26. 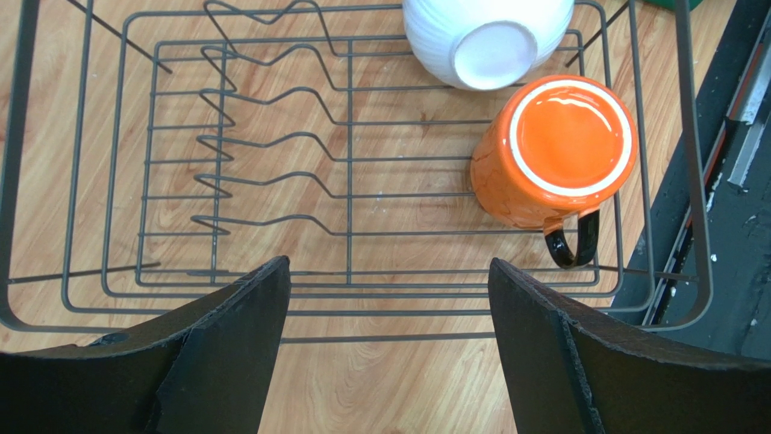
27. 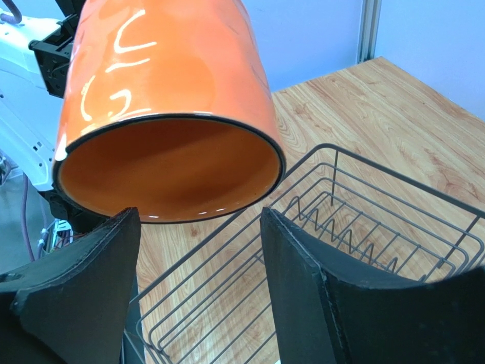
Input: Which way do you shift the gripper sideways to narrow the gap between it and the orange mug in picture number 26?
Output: right
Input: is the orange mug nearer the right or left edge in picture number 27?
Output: left
